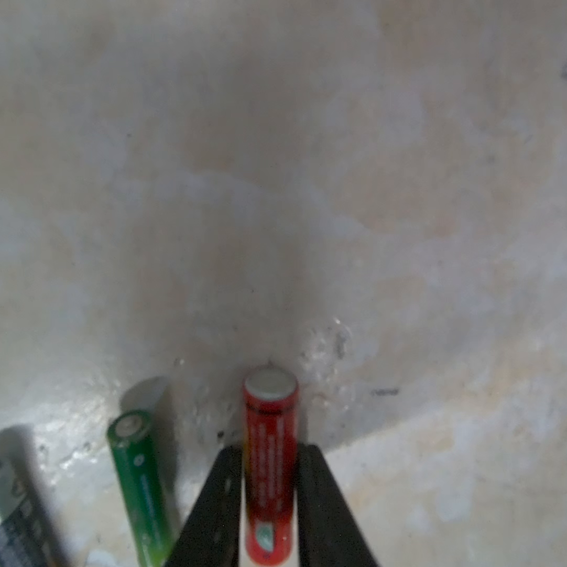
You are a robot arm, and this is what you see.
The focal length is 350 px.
Operator: State the up/down offset of the red battery near [269, 384] from the gripper's pointing line in the tool frame. Tell me briefly.
Robot: 0.028 metres up in the wrist view.
Operator: Which direction and how far sideways to align the fingertips with the olive-green battery near [129, 433]? Tell me briefly.
Robot: 0.032 metres to the left or so.
